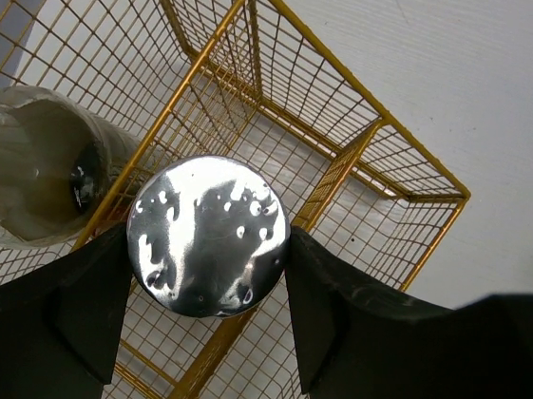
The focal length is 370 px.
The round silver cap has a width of 5.5 cm.
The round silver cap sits 12.5 cm from the camera.
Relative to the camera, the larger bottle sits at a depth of 13.3 cm.
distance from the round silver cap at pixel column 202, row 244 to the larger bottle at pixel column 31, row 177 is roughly 6.7 cm
